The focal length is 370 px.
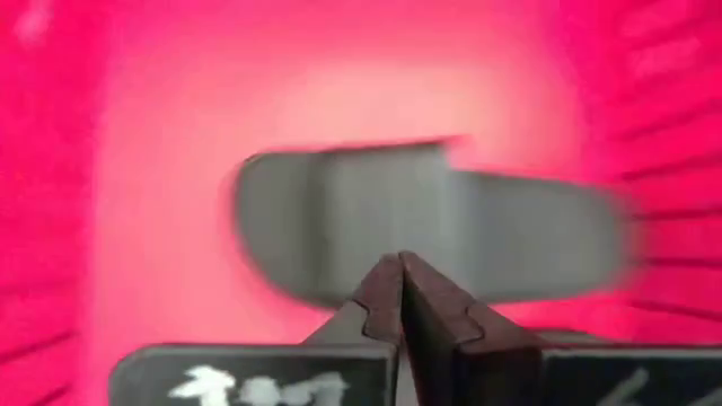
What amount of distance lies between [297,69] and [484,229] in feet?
0.571

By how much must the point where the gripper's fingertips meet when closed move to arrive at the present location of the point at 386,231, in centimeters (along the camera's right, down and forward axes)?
(0.3, -0.4, 9.6)

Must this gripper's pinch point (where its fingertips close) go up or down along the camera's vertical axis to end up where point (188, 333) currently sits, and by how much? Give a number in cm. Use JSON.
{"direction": "down", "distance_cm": 6.4}

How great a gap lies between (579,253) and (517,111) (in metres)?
0.115

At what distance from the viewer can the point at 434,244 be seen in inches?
8.00

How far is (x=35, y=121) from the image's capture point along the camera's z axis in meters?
0.192

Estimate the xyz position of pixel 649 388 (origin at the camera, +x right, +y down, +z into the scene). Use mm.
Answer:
(28, 18, 36)

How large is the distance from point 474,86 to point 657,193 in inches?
5.79

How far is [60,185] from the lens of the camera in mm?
209

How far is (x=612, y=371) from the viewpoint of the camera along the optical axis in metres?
0.035

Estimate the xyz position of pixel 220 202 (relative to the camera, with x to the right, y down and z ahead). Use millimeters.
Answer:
(-95, -2, 248)

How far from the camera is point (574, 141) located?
0.285 metres

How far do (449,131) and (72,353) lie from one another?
0.927 feet

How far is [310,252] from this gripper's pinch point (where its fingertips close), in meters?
0.128

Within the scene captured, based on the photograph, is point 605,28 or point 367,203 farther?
point 605,28

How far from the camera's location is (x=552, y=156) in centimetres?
28.2

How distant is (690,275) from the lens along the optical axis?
23.1cm

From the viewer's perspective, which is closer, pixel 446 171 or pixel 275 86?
pixel 446 171

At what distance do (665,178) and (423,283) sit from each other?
10.05 inches

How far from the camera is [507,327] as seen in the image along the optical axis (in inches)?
2.46

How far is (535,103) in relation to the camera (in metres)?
0.286

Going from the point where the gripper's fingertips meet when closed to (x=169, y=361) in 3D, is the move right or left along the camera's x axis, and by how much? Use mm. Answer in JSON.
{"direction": "left", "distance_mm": 29}

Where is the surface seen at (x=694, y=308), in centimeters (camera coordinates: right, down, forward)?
(20.9, 6.5, 22.9)

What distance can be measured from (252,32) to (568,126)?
25.0 cm
